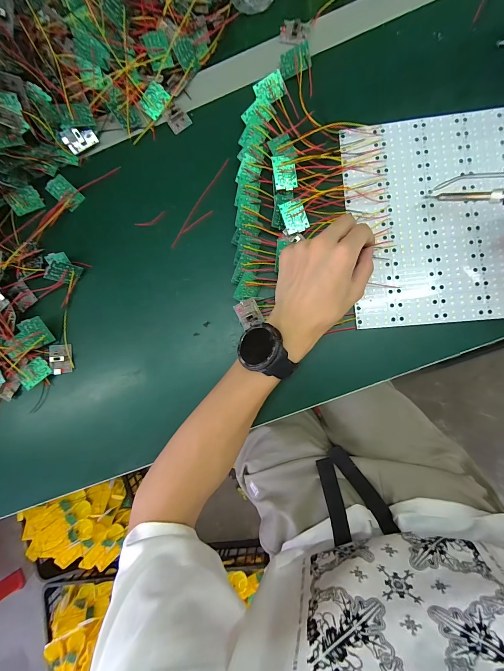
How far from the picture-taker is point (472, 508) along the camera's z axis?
0.419m

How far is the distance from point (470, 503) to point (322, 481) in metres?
0.210

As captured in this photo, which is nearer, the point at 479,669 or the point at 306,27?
the point at 479,669

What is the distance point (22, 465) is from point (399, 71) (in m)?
0.673

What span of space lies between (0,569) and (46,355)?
131.8cm

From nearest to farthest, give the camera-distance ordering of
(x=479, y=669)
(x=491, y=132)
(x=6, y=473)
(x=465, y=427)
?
(x=479, y=669)
(x=491, y=132)
(x=6, y=473)
(x=465, y=427)

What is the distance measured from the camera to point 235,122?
0.369 m

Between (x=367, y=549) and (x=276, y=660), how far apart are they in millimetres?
149

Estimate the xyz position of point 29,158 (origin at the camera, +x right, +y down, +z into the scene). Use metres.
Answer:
(-0.274, -0.219, 0.359)

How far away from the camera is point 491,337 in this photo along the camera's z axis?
32.0 cm

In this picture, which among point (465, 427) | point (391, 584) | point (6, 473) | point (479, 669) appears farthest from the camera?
point (465, 427)

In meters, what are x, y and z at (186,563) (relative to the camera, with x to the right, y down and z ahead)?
(-0.058, 0.204, 0.261)

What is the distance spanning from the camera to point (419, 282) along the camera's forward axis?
0.330 metres

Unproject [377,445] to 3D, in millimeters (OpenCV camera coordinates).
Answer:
(190, 166, 441)

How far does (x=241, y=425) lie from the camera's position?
0.290 metres

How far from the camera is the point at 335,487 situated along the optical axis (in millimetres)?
429

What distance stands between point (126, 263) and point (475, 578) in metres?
0.516

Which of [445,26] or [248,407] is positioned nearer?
[248,407]

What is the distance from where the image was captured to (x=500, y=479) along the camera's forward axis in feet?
3.198

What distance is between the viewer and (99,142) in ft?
1.224

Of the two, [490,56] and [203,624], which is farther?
[490,56]

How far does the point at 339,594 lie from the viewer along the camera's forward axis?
0.281 m

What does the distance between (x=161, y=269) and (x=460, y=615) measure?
46.2 centimetres
